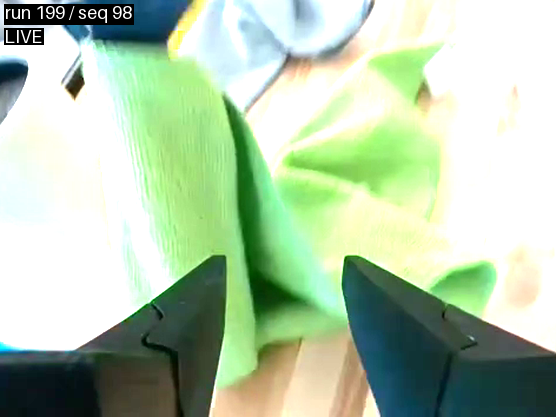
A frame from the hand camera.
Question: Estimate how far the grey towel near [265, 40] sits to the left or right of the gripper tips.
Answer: left 0.2 cm

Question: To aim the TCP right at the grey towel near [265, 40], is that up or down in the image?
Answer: up

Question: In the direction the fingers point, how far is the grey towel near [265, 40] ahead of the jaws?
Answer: 29.4 cm

